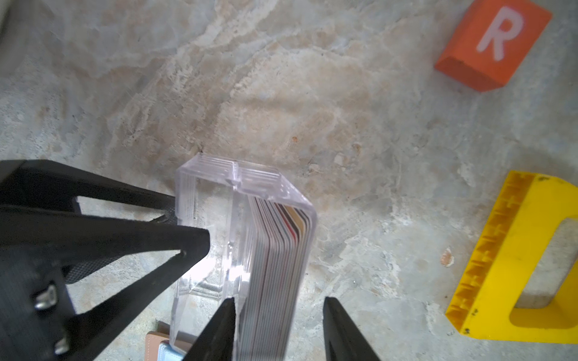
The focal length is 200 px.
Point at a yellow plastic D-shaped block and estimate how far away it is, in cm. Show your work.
Pixel: (512, 263)
Opposite edges: (511, 340), (518, 172)
Size in pixels = sqrt((518 - 511)**2 + (340 - 172)**2) = 168 px
Actual size ~ 9.4 cm
Depth = focal length * actual size / size in pixels = 200 * 9.4 / 168 = 11.2 cm
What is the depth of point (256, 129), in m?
0.133
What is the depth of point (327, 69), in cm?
11.9
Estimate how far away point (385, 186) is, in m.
0.128
